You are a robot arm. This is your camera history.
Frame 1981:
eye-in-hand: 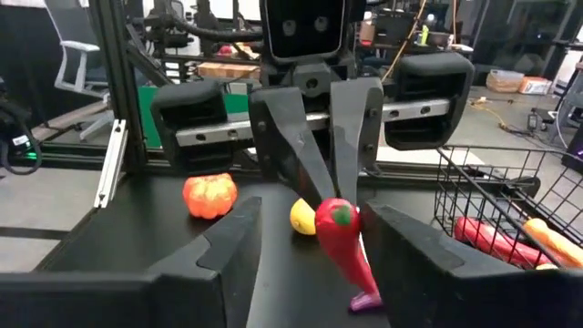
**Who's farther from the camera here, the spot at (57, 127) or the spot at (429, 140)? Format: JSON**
{"value": "spot at (57, 127)"}

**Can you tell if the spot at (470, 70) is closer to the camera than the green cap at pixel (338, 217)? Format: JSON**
{"value": false}

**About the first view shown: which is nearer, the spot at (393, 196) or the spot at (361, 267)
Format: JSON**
{"value": "spot at (361, 267)"}

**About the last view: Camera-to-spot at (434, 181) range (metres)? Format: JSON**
{"value_m": 0.592}

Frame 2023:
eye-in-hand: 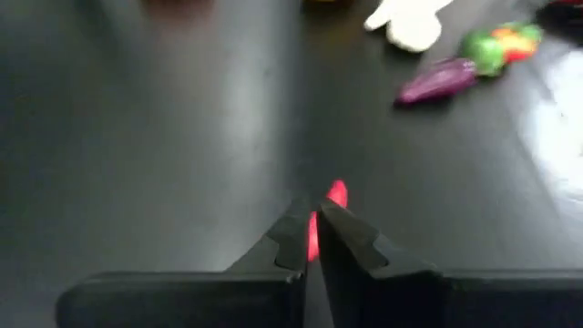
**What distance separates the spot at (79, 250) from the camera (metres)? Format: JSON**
{"value_m": 0.157}

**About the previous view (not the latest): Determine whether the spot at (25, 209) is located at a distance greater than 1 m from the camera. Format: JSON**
{"value": true}

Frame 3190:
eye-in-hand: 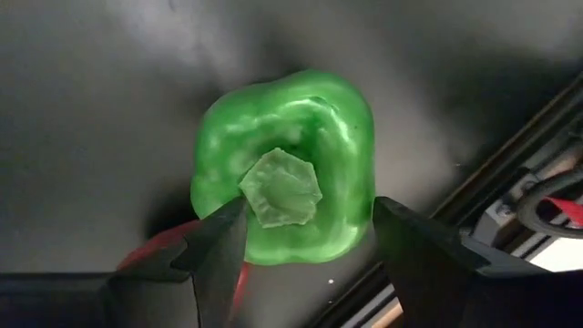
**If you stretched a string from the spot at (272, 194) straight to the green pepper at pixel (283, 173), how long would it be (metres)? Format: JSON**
{"value_m": 0.009}

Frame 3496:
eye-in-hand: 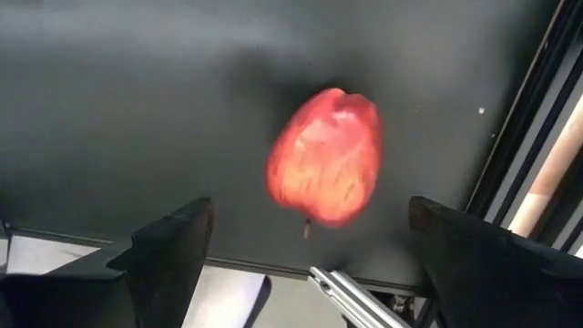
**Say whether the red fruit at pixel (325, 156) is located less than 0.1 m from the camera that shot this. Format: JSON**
{"value": false}

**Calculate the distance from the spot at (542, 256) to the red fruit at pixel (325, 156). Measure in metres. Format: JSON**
{"value_m": 0.095}

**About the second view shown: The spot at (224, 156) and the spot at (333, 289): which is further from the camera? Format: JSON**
{"value": "spot at (224, 156)"}

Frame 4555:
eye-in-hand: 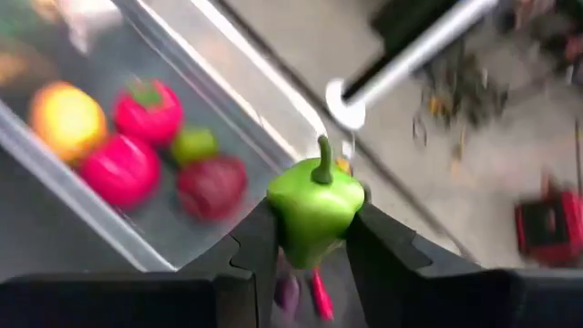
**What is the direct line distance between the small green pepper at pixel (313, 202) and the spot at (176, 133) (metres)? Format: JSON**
{"value_m": 0.274}

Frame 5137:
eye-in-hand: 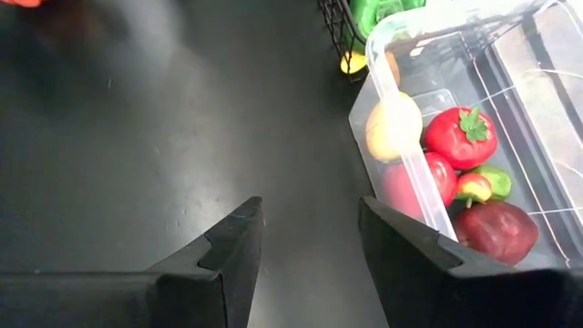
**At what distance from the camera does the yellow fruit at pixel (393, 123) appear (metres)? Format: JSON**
{"value_m": 0.210}

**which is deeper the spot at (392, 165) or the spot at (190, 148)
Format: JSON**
{"value": "spot at (190, 148)"}

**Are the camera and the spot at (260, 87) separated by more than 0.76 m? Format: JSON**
{"value": false}

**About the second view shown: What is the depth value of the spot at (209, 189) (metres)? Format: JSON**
{"value_m": 0.178}

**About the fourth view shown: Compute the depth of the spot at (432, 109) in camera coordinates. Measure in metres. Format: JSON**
{"value_m": 0.198}

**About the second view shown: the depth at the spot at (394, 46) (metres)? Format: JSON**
{"value_m": 0.250}

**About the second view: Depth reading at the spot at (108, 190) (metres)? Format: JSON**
{"value_m": 0.174}

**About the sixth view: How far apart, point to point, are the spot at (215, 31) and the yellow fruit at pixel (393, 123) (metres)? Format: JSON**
{"value_m": 0.272}

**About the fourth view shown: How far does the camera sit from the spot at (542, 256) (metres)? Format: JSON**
{"value_m": 0.064}

